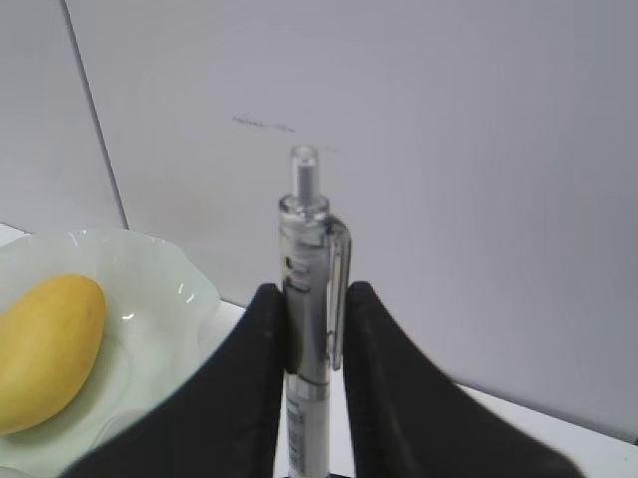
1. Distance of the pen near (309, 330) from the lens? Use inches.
4.3 inches
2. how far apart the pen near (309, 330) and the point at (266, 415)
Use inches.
1.1 inches
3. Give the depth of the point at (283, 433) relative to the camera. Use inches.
11.7 inches
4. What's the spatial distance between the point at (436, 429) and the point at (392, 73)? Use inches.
7.8 inches
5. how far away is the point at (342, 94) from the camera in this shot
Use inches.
10.0 inches
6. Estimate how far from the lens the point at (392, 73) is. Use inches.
9.3 inches
